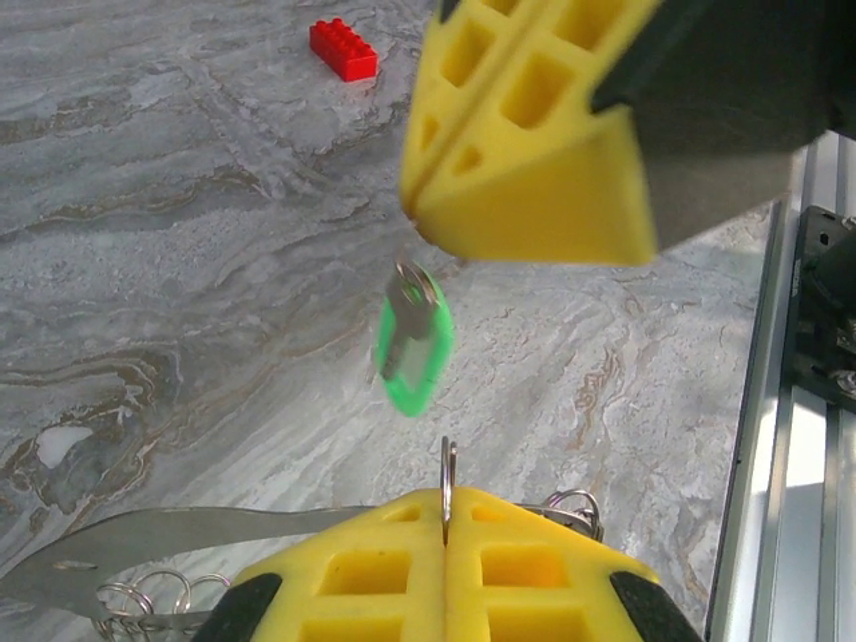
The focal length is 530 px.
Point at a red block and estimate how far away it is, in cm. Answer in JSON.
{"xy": [335, 40], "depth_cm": 44.7}
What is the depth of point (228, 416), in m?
0.255
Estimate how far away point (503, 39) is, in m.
0.082
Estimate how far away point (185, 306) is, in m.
0.288
